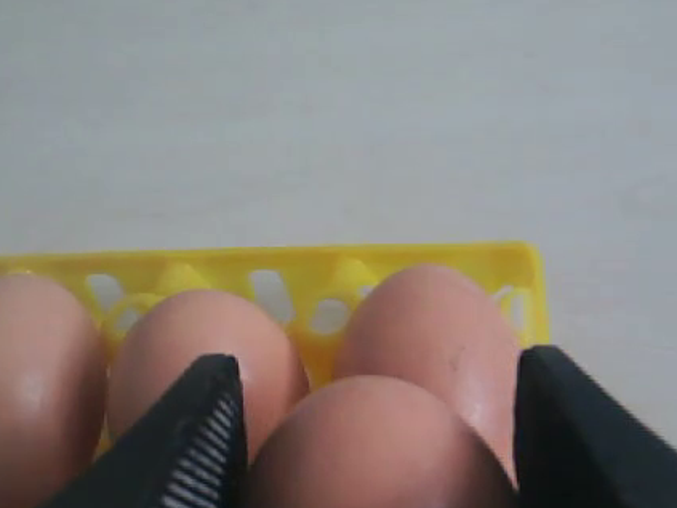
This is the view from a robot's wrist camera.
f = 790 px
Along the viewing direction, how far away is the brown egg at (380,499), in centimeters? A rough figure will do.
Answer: It's 9cm away.
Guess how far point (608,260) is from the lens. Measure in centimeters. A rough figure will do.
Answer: That's 23cm.
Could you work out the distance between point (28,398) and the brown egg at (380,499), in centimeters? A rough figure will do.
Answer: About 10cm.
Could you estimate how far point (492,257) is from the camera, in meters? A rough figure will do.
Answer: It's 0.19m away.
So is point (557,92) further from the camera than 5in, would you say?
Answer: yes
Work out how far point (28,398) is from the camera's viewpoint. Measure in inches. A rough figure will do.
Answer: Its depth is about 6in.
